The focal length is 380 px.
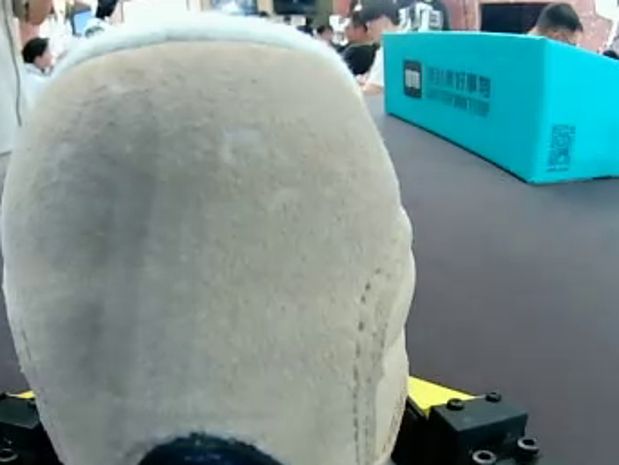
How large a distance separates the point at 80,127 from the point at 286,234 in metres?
0.03

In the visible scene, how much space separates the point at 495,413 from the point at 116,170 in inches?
3.41

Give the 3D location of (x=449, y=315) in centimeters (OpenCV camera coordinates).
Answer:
(6.9, 3.9, 17.4)

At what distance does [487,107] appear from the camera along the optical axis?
14.58 inches

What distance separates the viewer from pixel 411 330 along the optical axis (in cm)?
16.6

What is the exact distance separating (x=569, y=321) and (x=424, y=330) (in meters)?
0.09

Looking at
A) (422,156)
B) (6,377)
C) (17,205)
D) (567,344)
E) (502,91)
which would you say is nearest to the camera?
(17,205)

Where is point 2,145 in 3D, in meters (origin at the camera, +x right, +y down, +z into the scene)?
(-0.702, -0.212, 0.658)

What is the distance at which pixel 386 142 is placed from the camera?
1.509 feet

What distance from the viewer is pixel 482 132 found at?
0.39 meters

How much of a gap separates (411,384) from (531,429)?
66 mm

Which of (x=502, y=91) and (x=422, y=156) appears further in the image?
(x=422, y=156)

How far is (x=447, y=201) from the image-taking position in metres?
0.29

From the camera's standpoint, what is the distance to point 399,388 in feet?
0.22

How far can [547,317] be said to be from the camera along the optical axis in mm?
166

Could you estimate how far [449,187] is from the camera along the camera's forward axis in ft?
1.05

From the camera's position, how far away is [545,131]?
302 mm

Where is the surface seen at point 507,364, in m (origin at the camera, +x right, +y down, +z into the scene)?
(0.088, 0.055, 0.142)

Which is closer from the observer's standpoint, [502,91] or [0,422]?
[0,422]

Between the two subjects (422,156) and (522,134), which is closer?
(522,134)

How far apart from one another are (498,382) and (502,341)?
2.6cm

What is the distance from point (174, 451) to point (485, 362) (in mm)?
140

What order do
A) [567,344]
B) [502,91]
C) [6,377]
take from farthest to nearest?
[502,91] > [567,344] > [6,377]
